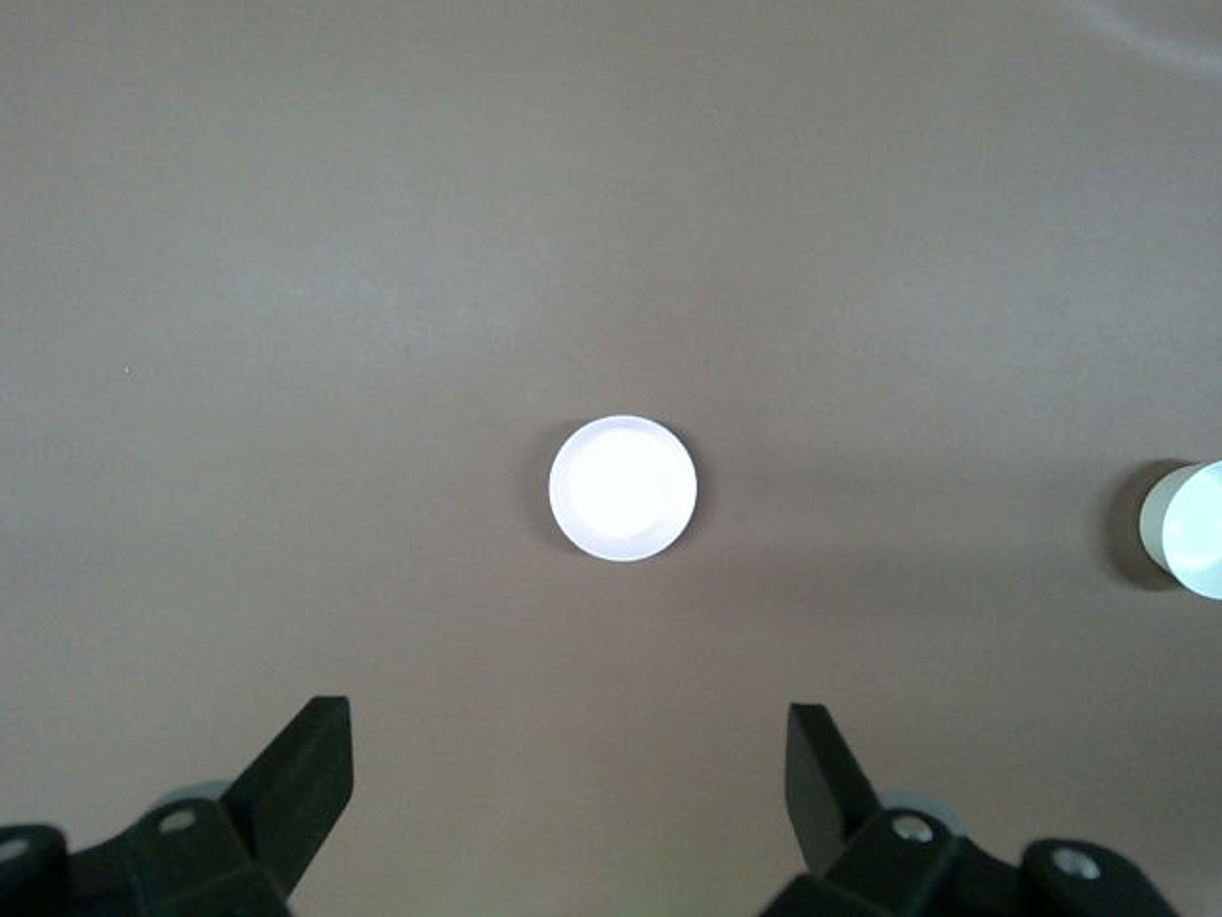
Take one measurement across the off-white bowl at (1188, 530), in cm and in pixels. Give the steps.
Actual span ≈ 9.6 cm
Edges: (1179, 469), (1179, 583)
Span in the image = 583 - 469 = 114 px
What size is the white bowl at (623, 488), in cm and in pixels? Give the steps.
Actual span ≈ 12.4 cm
Edges: (548, 489), (697, 489)
Span in the image = 697 - 548 = 149 px
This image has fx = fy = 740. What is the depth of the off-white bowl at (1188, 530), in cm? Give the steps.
Distance = focal length * actual span / span in the image = 740 * 9.6 / 114 = 62.3 cm
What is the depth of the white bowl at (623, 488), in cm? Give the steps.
Distance = focal length * actual span / span in the image = 740 * 12.4 / 149 = 61.6 cm
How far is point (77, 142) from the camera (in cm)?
60.8
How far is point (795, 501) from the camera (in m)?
0.646
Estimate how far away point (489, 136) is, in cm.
60.8
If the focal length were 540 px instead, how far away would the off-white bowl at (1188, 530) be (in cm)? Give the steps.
Distance = focal length * actual span / span in the image = 540 * 9.6 / 114 = 45.5 cm
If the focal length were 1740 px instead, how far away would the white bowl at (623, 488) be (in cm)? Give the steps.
Distance = focal length * actual span / span in the image = 1740 * 12.4 / 149 = 144.8 cm
